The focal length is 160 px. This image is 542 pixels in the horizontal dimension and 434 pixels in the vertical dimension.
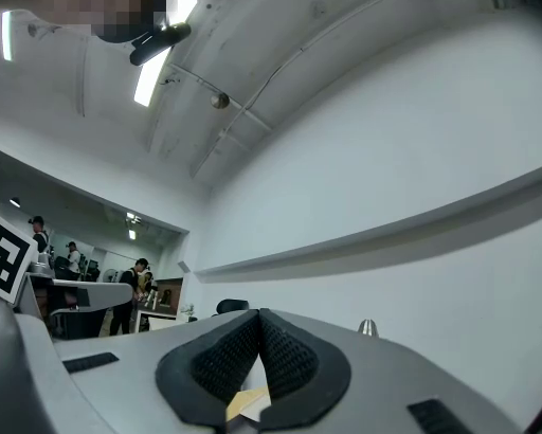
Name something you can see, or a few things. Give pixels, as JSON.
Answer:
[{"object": "wall", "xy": [416, 141]}]

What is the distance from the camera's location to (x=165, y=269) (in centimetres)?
446.3

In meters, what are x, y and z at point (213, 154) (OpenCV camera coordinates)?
(-0.889, -1.002, 2.352)

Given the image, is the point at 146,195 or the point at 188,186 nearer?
the point at 146,195

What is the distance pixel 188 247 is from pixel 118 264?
5389 mm

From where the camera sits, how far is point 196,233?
2501 mm

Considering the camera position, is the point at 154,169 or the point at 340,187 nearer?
the point at 340,187

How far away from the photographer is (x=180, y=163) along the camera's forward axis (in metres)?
2.763

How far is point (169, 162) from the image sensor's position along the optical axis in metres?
2.624

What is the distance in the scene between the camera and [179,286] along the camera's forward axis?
10.598 ft

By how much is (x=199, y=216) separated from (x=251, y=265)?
1.694 m

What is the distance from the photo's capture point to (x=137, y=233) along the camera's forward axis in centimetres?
486.4

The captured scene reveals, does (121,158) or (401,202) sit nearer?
(401,202)

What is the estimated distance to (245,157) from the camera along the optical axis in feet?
7.622

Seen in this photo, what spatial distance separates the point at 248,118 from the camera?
1842 millimetres

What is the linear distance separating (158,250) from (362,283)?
7.476 metres

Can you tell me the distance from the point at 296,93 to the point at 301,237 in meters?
1.622

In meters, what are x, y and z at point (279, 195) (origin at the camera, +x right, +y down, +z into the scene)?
(0.074, -0.178, 1.305)
